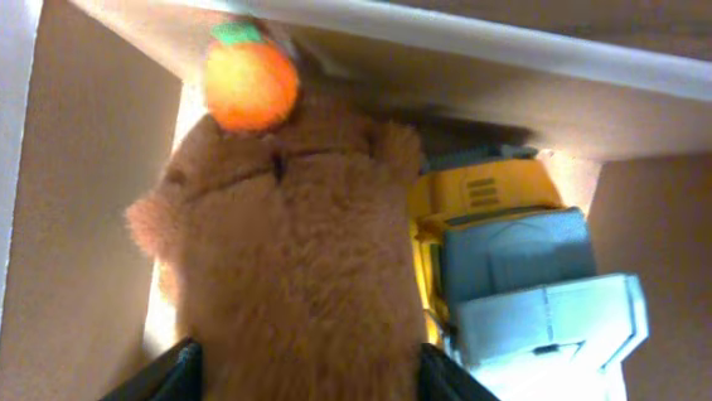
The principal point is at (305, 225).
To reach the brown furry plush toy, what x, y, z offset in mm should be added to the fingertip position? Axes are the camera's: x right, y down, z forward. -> (-1, -32, -11)
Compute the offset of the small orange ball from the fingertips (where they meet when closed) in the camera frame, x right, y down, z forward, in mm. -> (-11, -64, -10)
